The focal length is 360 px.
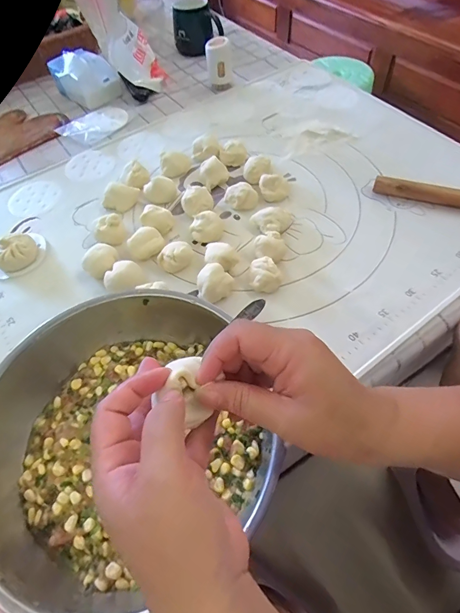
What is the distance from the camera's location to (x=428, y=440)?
0.214 meters

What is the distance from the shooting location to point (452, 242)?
49.5cm

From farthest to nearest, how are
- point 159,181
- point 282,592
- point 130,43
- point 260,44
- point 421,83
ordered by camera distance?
1. point 421,83
2. point 260,44
3. point 130,43
4. point 282,592
5. point 159,181

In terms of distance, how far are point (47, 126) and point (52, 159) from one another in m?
0.104

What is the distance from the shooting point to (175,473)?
0.559 ft

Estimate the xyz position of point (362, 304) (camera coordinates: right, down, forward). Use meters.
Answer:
(0.165, -0.003, 0.449)

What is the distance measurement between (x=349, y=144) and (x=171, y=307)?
460 mm

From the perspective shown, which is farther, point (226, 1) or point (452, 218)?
point (226, 1)

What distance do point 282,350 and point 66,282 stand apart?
1.279ft

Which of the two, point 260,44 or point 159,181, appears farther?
point 260,44

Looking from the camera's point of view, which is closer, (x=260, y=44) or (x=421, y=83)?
(x=260, y=44)

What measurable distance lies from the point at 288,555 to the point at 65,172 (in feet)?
2.672

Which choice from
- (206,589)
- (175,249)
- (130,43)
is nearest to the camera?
(206,589)

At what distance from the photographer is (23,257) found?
19.71 inches

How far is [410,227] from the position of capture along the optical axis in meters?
0.514

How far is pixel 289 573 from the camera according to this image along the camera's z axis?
0.668 m

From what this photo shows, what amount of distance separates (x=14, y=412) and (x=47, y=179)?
16.01 inches

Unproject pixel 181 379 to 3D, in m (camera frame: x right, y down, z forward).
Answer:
(-0.030, 0.045, 0.224)

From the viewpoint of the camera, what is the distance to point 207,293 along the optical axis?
0.443 meters

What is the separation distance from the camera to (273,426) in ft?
0.705

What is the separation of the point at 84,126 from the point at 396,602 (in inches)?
40.85

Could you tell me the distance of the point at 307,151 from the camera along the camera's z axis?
632 millimetres

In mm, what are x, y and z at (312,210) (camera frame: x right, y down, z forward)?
(126, -146, 546)
